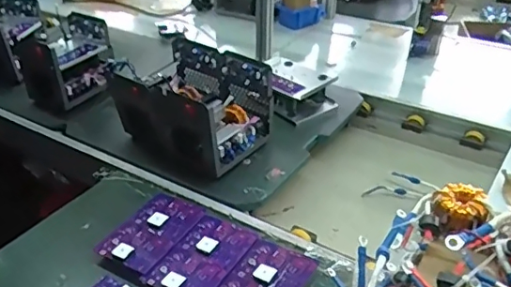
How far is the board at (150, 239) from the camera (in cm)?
99.8
